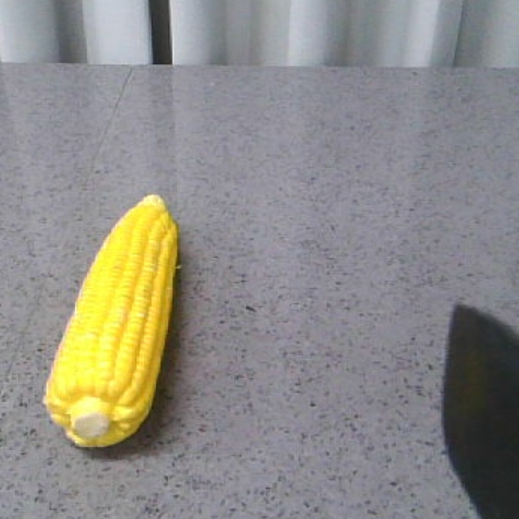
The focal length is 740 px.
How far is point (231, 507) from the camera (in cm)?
31.3
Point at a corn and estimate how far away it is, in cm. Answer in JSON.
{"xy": [101, 389], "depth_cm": 31.5}
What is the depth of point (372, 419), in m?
0.351
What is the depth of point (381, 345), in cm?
39.3
